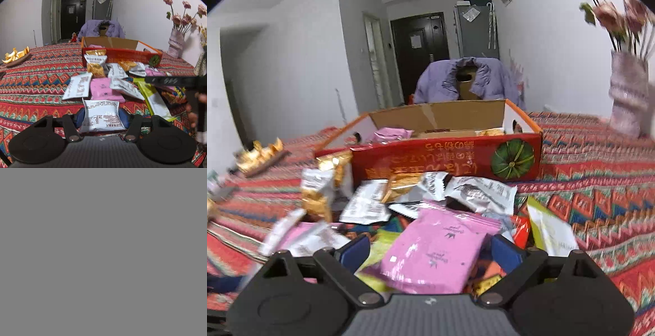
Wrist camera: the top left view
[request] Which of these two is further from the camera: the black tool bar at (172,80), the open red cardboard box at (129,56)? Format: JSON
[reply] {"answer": "open red cardboard box"}
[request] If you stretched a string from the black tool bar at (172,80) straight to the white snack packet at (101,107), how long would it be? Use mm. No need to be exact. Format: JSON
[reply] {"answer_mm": 132}
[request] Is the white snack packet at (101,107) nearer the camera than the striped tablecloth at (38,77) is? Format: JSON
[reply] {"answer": true}
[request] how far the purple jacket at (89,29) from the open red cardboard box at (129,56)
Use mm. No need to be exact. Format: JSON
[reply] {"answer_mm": 1017}
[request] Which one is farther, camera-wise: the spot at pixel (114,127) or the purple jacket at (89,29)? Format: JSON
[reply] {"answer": "purple jacket at (89,29)"}
